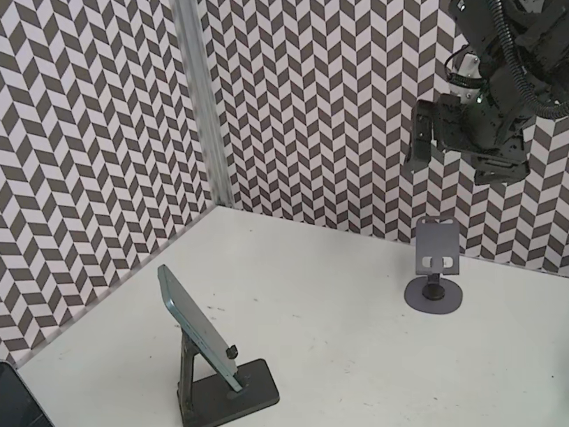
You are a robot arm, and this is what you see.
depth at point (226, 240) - 859mm
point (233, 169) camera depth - 992mm
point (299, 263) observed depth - 770mm
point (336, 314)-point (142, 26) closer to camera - Point (336, 314)
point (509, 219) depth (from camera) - 753mm
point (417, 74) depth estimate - 727mm
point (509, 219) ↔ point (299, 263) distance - 347mm
